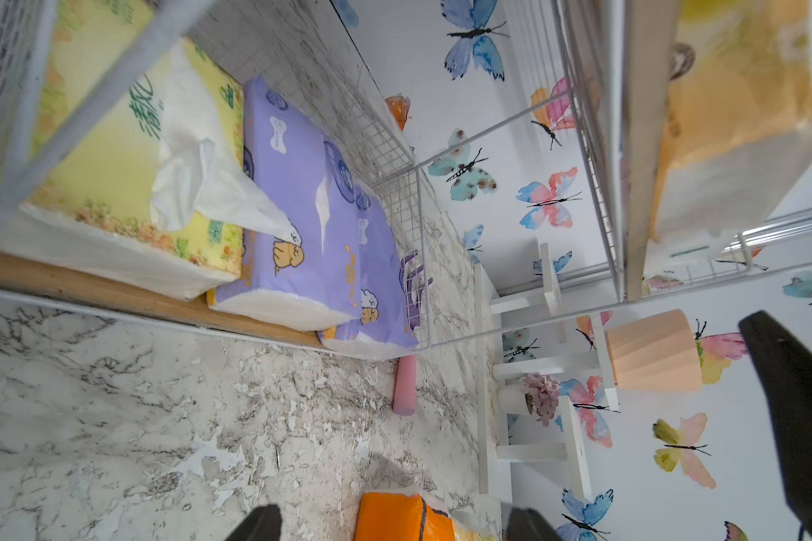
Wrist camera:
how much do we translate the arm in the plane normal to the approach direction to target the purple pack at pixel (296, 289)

left 2.3 inches, up 0.3 inches

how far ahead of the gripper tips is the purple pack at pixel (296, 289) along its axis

5.4 inches

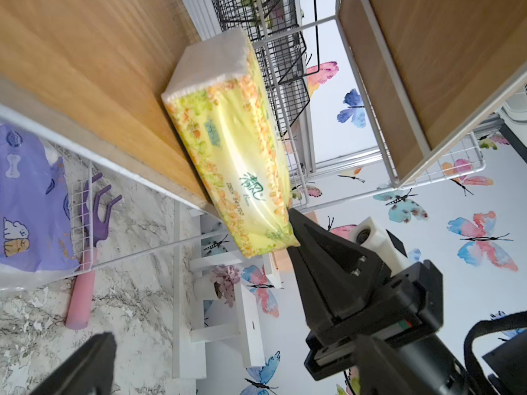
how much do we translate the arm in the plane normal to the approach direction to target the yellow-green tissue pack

left 0.4 inches, up 2.3 inches

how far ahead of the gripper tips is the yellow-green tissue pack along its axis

3.0 inches

